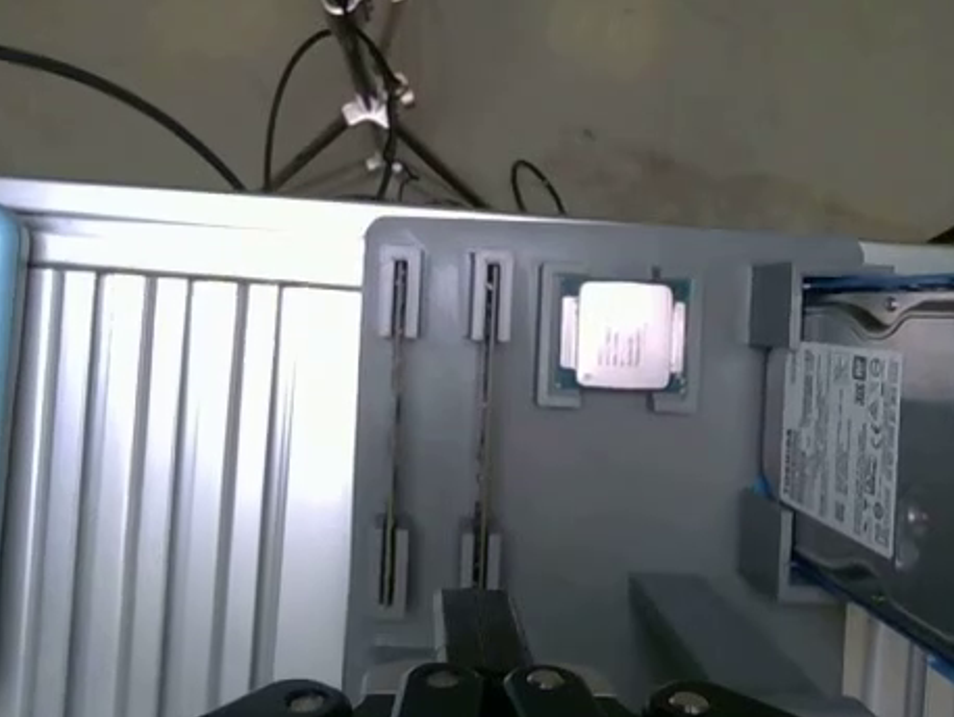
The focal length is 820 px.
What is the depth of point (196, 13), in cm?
120.2
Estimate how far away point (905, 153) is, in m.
1.192
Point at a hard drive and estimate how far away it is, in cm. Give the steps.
Location: (919, 478)
Opposite edges: (920, 282), (920, 645)
Apparent span = 645 - 282 = 363 px
Physical span ≈ 10.3 cm
Depth = focal length * physical span / apparent span = 820 * 10.3 / 363 = 23.3 cm
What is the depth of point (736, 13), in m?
1.195
